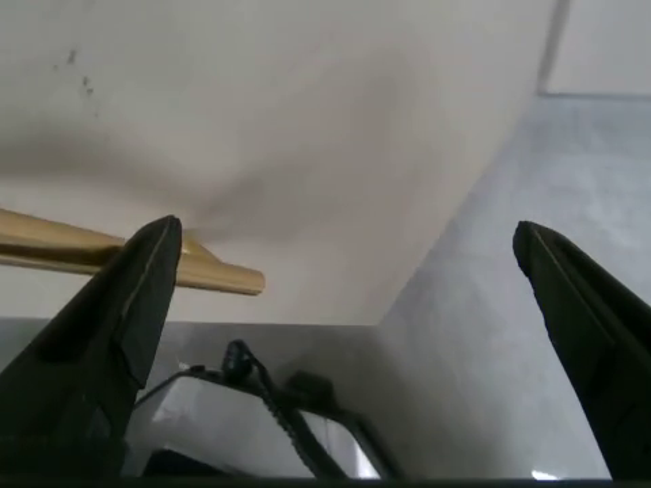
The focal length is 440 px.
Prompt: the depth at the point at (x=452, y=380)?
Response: roughly 0.672 meters

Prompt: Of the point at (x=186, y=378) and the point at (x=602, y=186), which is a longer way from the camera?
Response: the point at (x=602, y=186)

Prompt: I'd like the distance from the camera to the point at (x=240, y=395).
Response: roughly 0.517 meters

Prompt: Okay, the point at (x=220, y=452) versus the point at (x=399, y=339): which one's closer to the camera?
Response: the point at (x=220, y=452)

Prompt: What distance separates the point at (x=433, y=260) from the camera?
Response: roughly 0.712 meters

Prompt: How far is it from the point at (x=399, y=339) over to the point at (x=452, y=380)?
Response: roughly 0.099 meters

